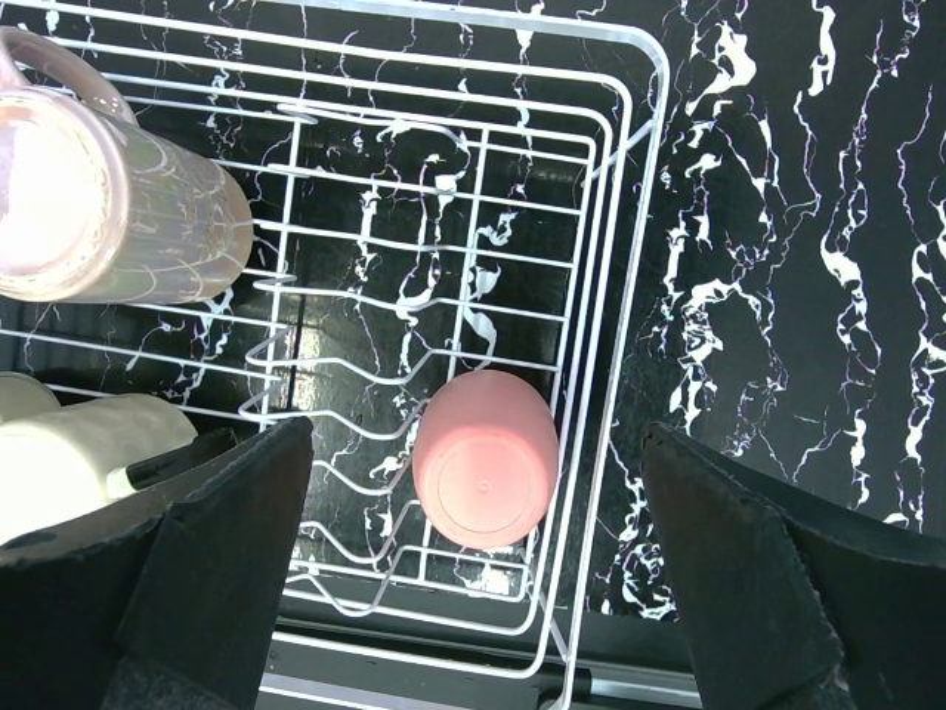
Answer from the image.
Suppose the handle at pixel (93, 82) and the pink cup trade spots. Would the handle then be the one farther left in the image? Answer: no
Would turning the camera left swing it away from or toward the handle? Answer: toward
With y measured upward from the image's bottom edge, is the y of the handle greater than the y of the pink cup? Answer: yes
